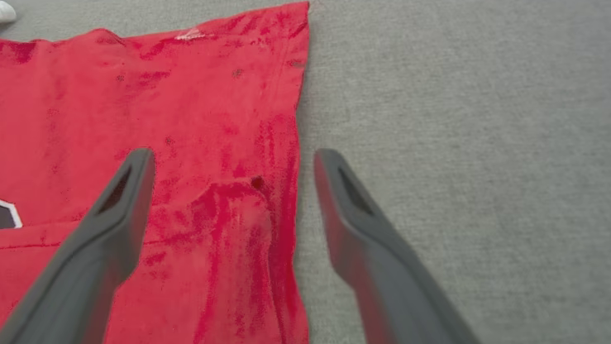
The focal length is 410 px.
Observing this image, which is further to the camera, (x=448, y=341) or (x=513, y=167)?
(x=513, y=167)

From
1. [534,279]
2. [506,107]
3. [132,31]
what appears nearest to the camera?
[534,279]

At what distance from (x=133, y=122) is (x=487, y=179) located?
175mm

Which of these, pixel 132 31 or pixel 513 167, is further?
pixel 132 31

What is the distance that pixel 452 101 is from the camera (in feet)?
0.714

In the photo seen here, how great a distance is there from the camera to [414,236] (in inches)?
6.89

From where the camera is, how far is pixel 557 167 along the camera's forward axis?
0.635ft

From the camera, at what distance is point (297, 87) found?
0.215 metres

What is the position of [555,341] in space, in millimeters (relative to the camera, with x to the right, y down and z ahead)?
(83, 56, 155)

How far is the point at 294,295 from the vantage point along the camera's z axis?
161 mm

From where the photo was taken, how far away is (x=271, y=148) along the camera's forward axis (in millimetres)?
191

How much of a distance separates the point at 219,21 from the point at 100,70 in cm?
8.5

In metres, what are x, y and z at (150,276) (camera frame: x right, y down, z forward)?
(-0.064, 0.043, 0.163)

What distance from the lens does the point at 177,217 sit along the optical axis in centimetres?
17.5

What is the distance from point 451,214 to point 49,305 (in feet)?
0.511

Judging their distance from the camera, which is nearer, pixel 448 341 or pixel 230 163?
pixel 448 341

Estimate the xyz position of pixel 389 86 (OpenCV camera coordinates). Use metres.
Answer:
(0.044, -0.046, 0.225)

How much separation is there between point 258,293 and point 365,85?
0.127 metres

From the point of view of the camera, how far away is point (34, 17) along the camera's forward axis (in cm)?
31.7

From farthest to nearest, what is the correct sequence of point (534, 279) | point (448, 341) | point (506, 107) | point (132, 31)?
1. point (132, 31)
2. point (506, 107)
3. point (534, 279)
4. point (448, 341)

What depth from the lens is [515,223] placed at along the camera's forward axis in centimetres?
17.8

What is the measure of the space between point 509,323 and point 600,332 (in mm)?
29

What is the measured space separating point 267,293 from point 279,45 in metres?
0.148
